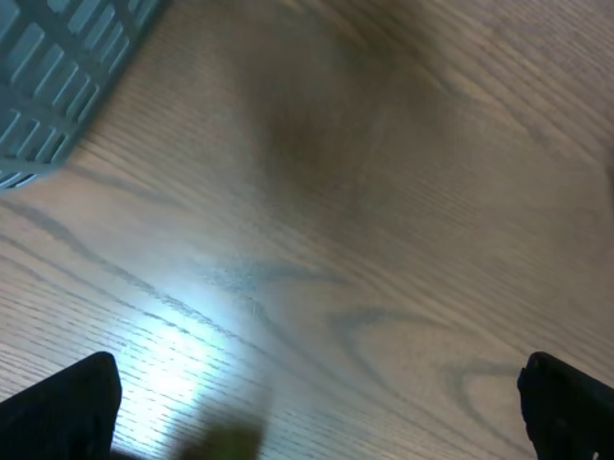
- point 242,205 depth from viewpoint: 33.1 centimetres
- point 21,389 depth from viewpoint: 31.3 centimetres
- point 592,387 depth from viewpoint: 7.3 centimetres
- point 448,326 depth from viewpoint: 35.4 centimetres
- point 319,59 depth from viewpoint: 33.7 centimetres
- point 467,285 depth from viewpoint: 35.5 centimetres
